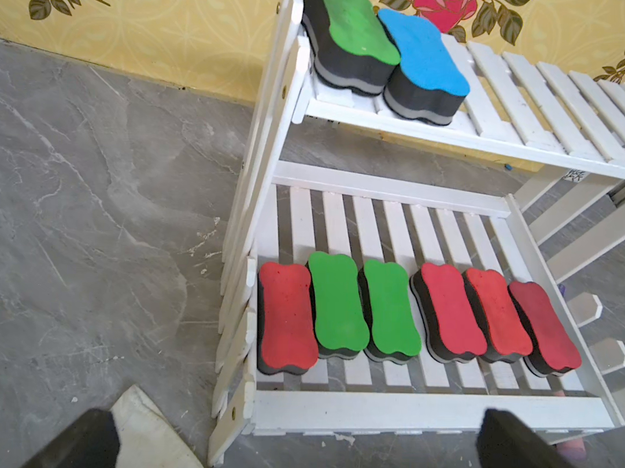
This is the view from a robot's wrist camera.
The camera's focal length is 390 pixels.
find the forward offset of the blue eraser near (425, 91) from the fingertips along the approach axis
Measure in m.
0.126 meters
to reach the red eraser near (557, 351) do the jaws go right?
yes
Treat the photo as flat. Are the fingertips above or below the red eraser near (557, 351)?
below
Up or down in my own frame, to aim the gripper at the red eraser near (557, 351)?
down
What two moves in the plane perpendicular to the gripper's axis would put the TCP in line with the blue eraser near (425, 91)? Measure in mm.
right by 64 millimeters / up by 53 millimeters
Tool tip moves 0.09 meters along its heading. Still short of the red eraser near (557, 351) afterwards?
yes
